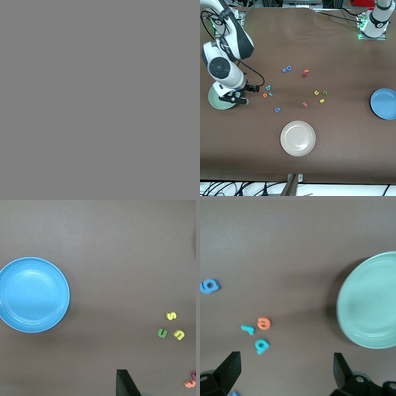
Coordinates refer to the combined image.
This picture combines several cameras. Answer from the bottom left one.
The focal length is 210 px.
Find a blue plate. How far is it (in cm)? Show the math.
Position in the image: (31, 295)
Edges: (31, 257), (31, 333)
Span in pixels = 333 - 257 = 76 px
True span ≈ 19.8 cm
Depth = focal length · true span / span in pixels = 210 · 19.8 / 76 = 54.7 cm
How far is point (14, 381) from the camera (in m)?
0.60
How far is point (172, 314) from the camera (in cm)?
58.0
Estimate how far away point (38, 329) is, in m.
0.56
